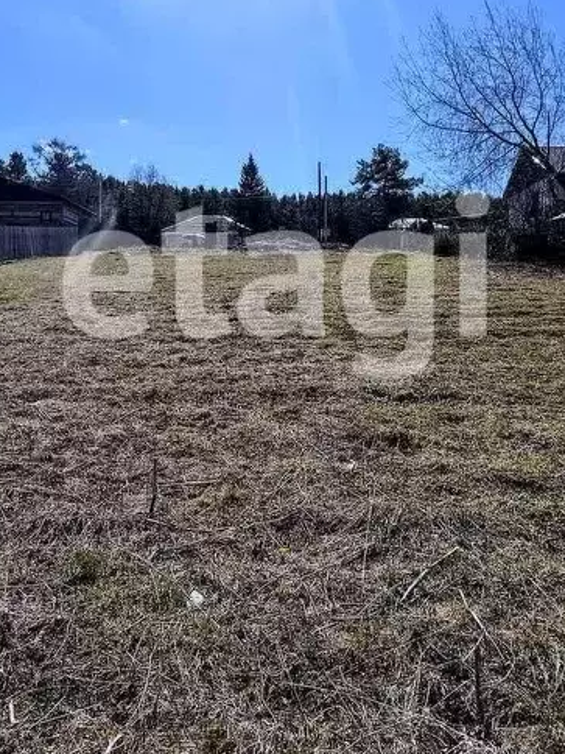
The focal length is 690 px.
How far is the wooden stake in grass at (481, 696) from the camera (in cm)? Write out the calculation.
Edge pixels: (475, 642), (484, 738)
True span ≈ 21.5 cm
Span in the image = sqrt((484 - 475)^2 + (738 - 642)^2) = 96 px
Depth = focal length * true span / span in the image = 690 * 21.5 / 96 = 154.5 cm
